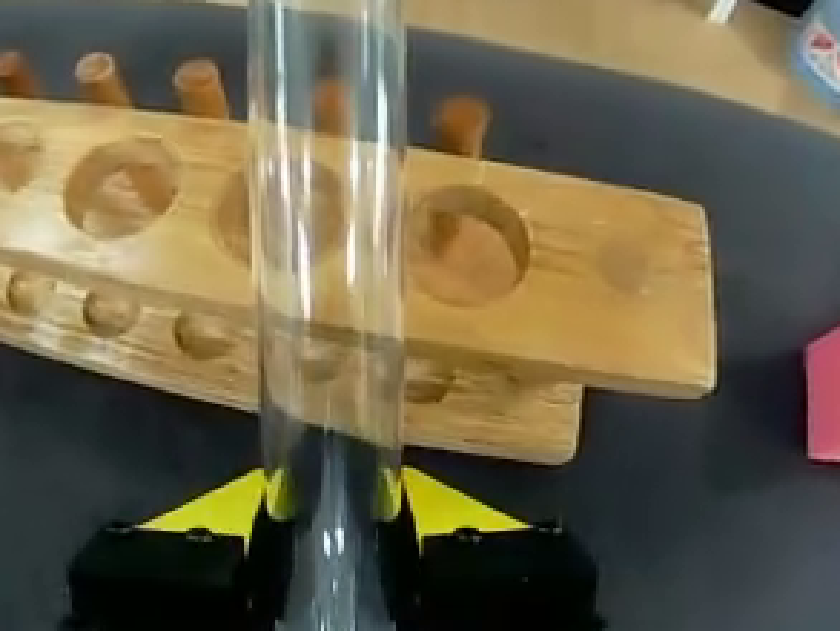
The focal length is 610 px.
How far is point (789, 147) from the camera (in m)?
0.208
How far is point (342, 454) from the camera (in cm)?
8.6
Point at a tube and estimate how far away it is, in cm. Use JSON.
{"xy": [328, 101], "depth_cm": 8.0}
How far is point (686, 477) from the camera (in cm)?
15.4
